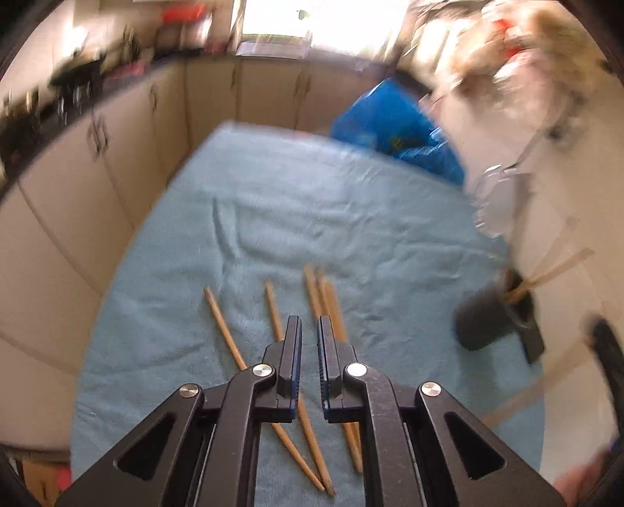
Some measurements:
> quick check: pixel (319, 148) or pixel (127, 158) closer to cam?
pixel (319, 148)
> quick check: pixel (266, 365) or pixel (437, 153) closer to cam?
pixel (266, 365)
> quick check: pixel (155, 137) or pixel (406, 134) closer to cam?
pixel (406, 134)
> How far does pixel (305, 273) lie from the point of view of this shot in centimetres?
roughly 28.2 cm
